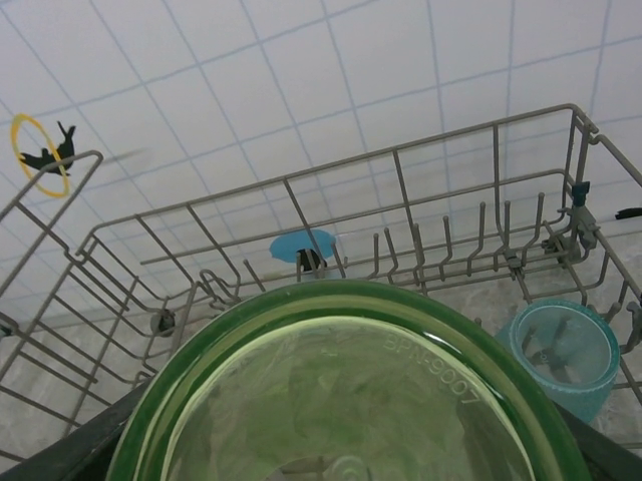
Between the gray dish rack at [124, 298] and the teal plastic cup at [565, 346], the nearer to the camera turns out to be the teal plastic cup.
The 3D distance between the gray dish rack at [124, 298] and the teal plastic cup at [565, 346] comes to 22.9 in.
